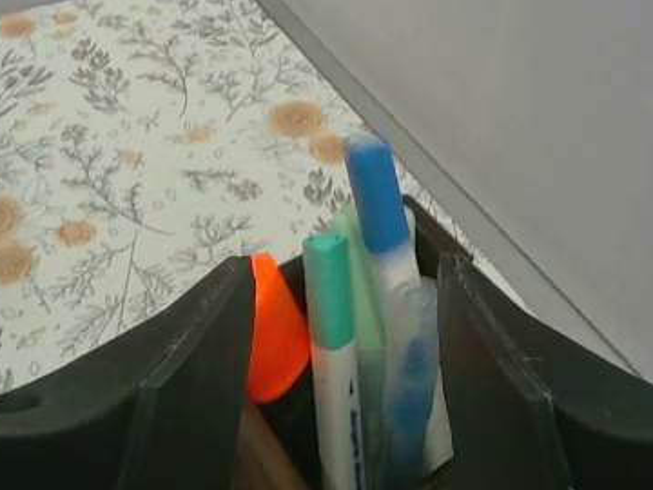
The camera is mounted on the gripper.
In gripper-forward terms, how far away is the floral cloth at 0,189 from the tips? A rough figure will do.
~19 centimeters

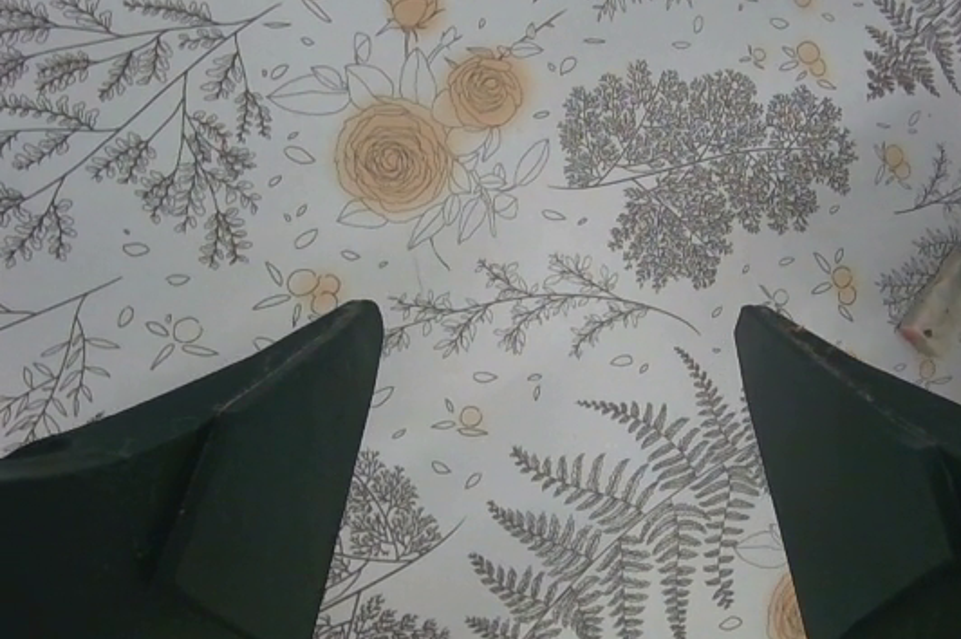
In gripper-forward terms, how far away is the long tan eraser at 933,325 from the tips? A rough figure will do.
~8 centimeters

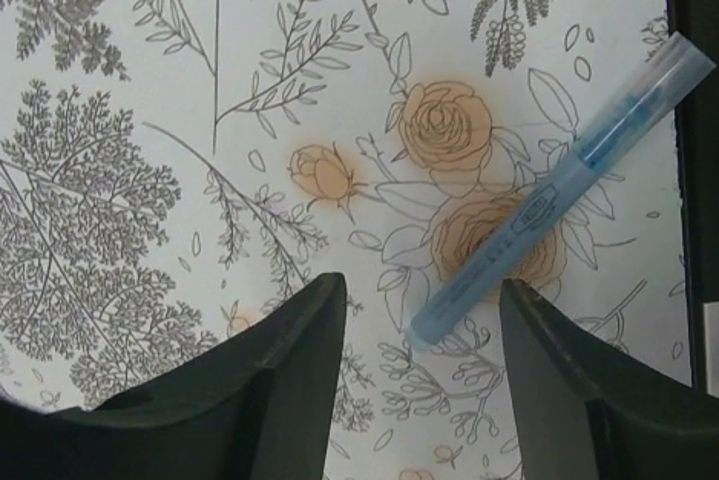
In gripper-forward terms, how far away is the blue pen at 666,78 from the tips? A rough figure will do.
~4 centimeters

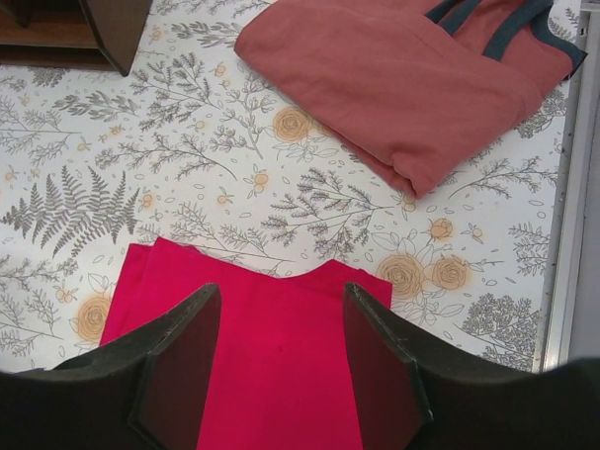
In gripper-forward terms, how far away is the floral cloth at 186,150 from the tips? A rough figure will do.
~24 centimeters

